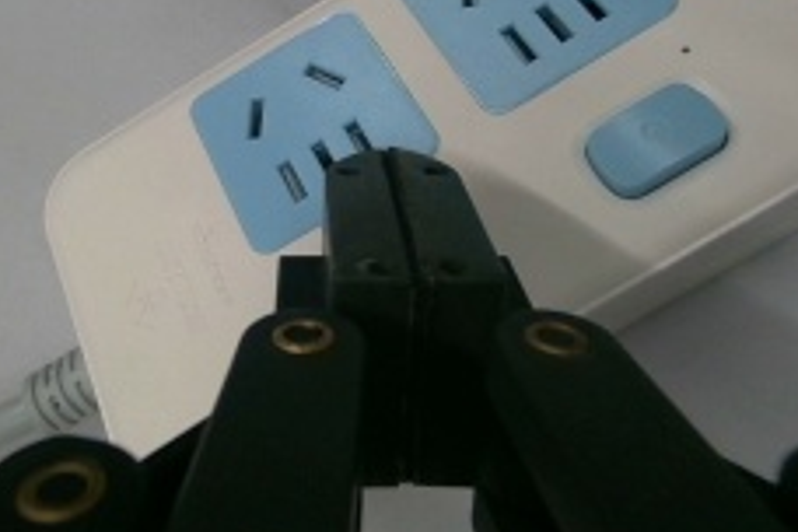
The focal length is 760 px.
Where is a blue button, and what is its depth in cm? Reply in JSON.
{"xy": [656, 138], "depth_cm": 10.3}
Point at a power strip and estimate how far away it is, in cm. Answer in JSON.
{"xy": [617, 71], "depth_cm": 11.0}
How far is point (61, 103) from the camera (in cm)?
18.6
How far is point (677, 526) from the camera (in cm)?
5.0
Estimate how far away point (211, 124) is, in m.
0.131
